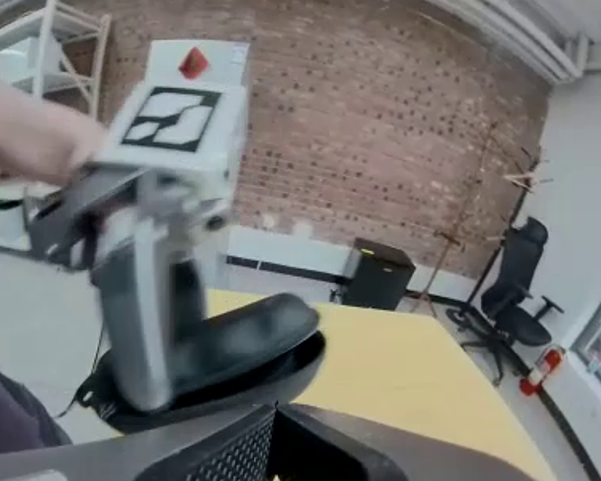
Taking depth into account, the spot at 355,355 and the spot at 403,122 are 1.86 metres apart.
The real-world distance between the spot at 275,186 and the spot at 366,296 is approximately 1.06 metres.
The spot at 366,296 appears at a camera distance of 1.68 metres.
The spot at 403,122 appears at a camera distance of 1.71 metres.
In this photo, of the spot at 275,186 and the spot at 433,286, the one closer to the camera is the spot at 275,186.
Relative to the camera, the spot at 355,355 sits at a depth of 0.35 metres.
The spot at 441,331 sits 0.49 metres from the camera.
distance from the spot at 433,286 to the spot at 441,331 is roughly 1.98 metres
